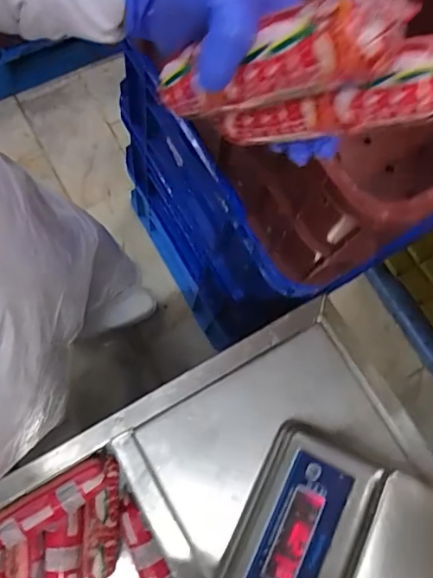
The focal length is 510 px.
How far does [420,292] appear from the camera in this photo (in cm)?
118.8

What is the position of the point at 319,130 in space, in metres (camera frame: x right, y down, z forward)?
(0.057, -0.089, 0.284)

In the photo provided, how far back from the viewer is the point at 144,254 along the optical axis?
4.263 ft

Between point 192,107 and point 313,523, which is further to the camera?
point 313,523

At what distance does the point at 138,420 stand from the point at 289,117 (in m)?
0.403

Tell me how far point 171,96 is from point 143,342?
42.69 inches

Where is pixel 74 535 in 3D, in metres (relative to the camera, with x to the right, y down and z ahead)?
(-0.169, 0.287, 0.626)

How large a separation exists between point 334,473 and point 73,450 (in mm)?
271

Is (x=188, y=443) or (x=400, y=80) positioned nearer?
(x=400, y=80)

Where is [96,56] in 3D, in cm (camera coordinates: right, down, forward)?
(-34.0, -66.1, 137.5)

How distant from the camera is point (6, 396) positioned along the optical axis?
33.0cm

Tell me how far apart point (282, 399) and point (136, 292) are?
2.277 ft

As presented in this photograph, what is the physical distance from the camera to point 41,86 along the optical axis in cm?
141.2

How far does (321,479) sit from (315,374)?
129 millimetres

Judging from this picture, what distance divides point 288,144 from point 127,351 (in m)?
1.076

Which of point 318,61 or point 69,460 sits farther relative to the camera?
point 69,460

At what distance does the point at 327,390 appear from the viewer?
623mm

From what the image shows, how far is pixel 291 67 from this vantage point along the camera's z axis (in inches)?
9.31

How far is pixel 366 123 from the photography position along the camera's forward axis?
26.6 cm

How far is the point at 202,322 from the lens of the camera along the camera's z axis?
1294mm

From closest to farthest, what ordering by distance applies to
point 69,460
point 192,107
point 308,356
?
1. point 192,107
2. point 69,460
3. point 308,356

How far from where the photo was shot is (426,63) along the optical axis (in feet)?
0.782

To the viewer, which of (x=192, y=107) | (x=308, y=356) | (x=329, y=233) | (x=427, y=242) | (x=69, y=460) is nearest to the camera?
(x=192, y=107)
